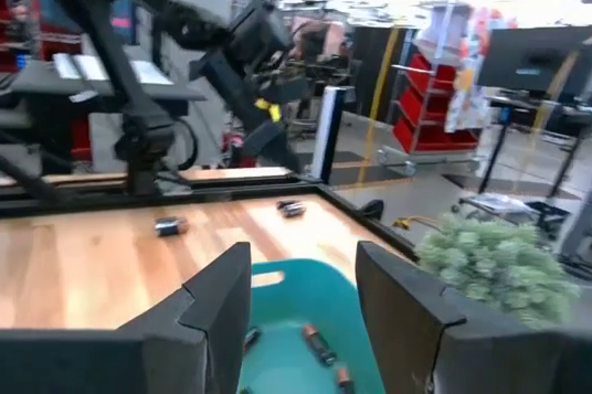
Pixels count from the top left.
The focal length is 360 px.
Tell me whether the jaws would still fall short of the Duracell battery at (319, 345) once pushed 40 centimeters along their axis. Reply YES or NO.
NO.
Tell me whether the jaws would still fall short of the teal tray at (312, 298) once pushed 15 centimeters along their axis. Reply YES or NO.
YES.
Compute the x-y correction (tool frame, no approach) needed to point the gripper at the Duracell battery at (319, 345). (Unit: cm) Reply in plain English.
Move 4.4 centimeters to the right and 21.6 centimeters down.
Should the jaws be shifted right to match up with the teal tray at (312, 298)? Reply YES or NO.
YES.
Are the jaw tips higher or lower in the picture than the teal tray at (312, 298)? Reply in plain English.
The jaw tips are higher in the picture.
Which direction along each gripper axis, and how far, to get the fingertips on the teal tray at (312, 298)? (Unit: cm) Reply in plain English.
Measured from the fingertips in the gripper's frame, the teal tray at (312, 298) lies 3.9 centimeters to the right, 18.7 centimeters down and 23.4 centimeters forward.
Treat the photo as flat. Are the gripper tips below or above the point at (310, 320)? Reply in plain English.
In the photo, the gripper tips are above the point at (310, 320).
